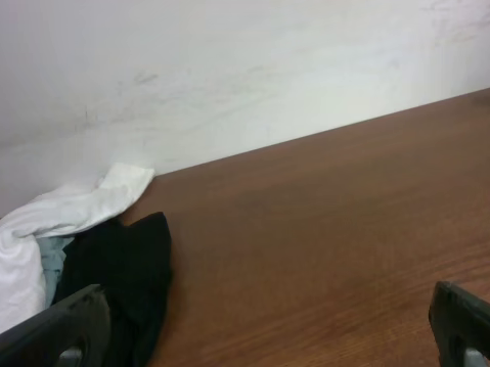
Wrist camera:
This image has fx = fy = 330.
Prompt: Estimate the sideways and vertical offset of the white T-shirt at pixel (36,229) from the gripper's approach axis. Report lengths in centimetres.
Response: It's 29.2 cm left and 15.9 cm down in the gripper's frame.

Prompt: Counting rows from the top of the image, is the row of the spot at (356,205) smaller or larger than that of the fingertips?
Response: The row number is smaller for the spot at (356,205).

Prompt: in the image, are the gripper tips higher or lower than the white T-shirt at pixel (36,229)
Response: The gripper tips are lower in the image.

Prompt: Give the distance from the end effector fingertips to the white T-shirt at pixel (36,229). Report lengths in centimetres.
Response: Something like 42.9 cm.

